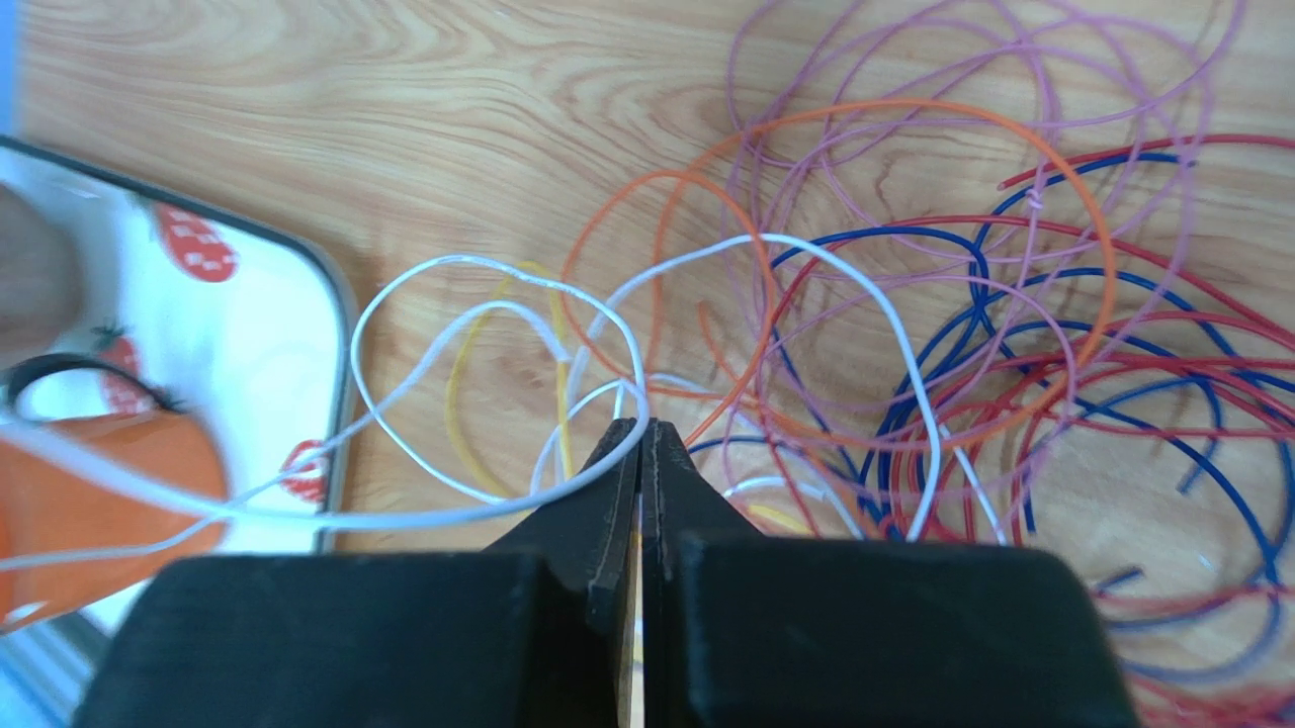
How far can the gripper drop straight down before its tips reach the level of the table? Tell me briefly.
I'd estimate 7.2 cm.

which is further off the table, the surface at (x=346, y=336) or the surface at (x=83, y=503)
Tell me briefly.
The surface at (x=83, y=503) is higher.

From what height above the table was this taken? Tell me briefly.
The camera is at 20.4 cm.

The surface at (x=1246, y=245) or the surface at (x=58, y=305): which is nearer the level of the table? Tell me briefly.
It's the surface at (x=1246, y=245).

